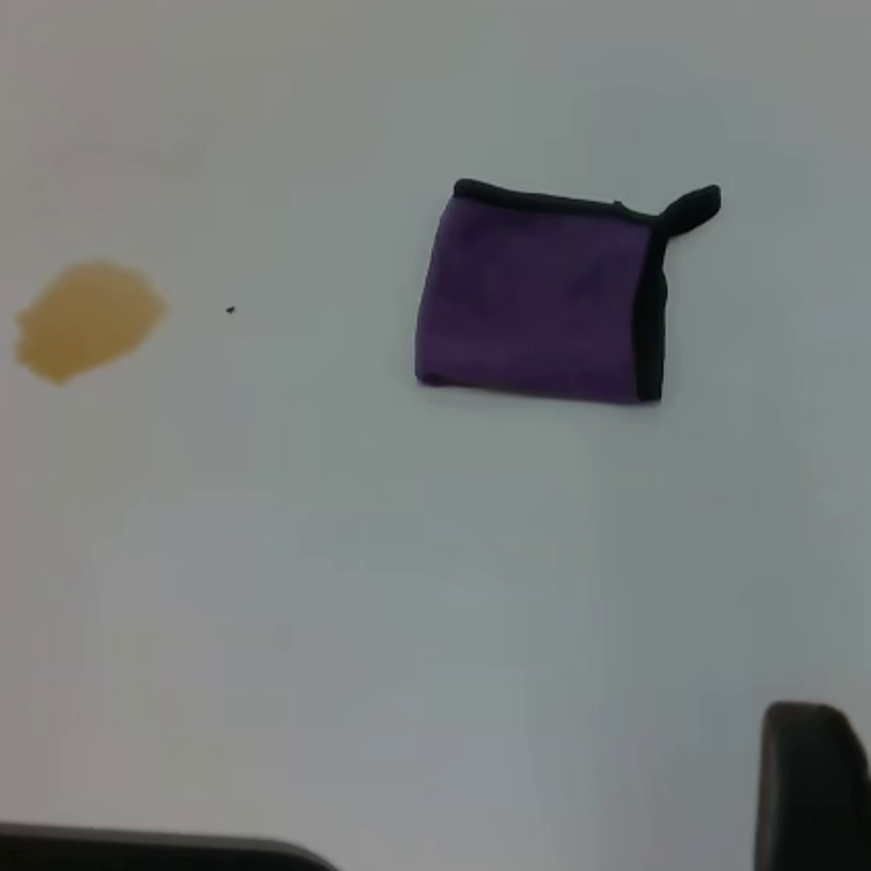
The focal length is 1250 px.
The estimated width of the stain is 7.0cm.
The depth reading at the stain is 59.3cm.
